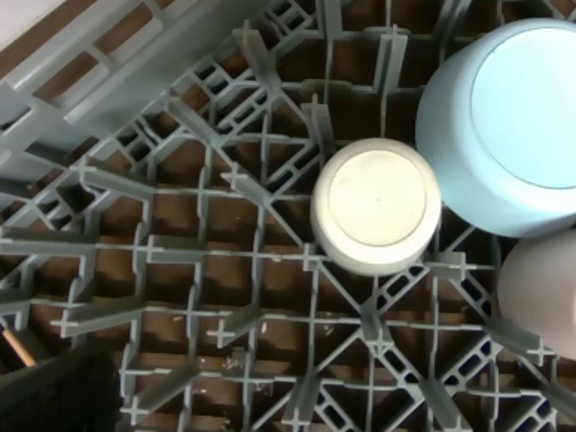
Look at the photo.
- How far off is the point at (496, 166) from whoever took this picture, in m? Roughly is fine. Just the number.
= 0.22
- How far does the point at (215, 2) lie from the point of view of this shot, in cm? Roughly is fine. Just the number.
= 29
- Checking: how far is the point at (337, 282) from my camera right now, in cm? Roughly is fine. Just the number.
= 31
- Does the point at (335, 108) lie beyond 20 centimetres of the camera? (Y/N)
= Y
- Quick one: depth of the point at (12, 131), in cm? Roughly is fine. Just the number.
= 28
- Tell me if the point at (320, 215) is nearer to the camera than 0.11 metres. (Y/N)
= N
